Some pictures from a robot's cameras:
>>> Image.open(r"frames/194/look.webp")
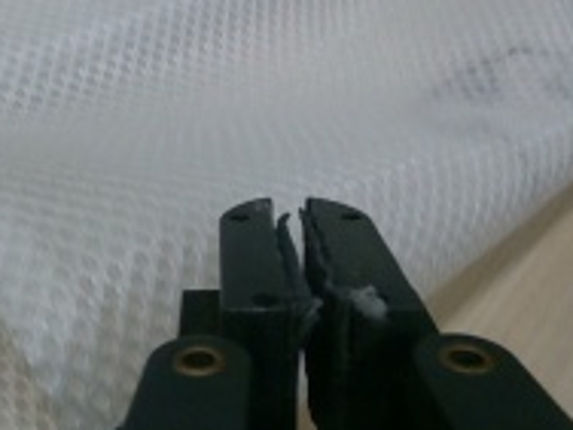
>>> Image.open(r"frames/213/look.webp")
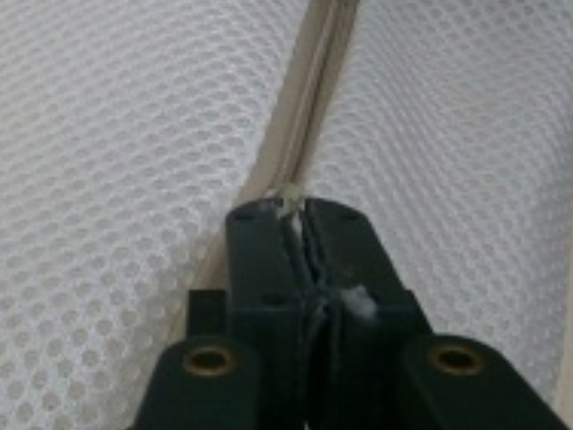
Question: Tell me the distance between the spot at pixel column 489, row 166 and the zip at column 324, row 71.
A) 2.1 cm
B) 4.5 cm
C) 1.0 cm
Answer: B

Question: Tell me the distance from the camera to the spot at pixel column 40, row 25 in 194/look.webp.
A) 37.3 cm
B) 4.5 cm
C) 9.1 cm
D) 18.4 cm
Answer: D

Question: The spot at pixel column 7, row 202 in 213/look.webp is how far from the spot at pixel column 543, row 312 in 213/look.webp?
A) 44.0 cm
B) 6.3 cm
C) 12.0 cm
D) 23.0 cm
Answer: C

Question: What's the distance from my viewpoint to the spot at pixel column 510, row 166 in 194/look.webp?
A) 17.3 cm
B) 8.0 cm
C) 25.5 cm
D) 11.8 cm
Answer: A

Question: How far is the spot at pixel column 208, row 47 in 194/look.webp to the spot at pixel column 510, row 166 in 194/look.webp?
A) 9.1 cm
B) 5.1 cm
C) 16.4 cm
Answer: A

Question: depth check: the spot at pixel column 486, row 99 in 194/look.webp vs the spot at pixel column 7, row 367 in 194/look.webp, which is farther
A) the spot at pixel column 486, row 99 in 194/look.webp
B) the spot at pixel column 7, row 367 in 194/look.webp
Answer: A

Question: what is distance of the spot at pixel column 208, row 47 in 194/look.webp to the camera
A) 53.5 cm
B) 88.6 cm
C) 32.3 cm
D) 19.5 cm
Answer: D

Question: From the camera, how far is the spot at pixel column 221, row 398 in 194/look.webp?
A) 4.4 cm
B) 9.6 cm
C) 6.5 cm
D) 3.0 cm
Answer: C

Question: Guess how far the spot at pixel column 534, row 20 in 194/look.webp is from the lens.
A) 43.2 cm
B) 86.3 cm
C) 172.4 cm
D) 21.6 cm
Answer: D

